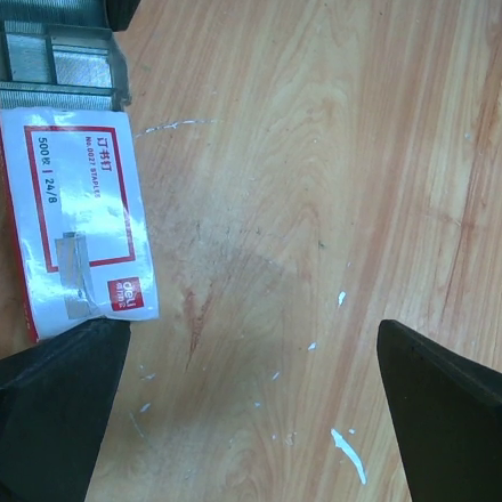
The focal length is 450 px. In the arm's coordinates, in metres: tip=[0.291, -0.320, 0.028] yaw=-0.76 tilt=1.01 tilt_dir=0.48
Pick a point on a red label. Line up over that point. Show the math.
Red label: at (126, 296)
Where the gripper would land: (218, 319)
Gap right in the picture ≈ -0.038 m
Gap up in the picture ≈ 0.008 m
Picture right, in the arm's axes = (cos(yaw), sin(yaw)) = (cos(-0.76), sin(-0.76)) = (0.725, -0.689)
Picture up, in the arm's axes = (-sin(yaw), cos(yaw)) = (0.689, 0.725)
Move = gap right × picture right + gap up × picture up = -0.038 × (0.725, -0.689) + 0.008 × (0.689, 0.725) = (-0.022, 0.032) m
Goal = tip + move = (0.291, -0.320) + (-0.022, 0.032) = (0.269, -0.288) m
Distance to move = √((-0.022)² + 0.032²) = 0.039 m
Lined up before the move (within 0.02 m)? 0.039 ≥ 0.02, so no
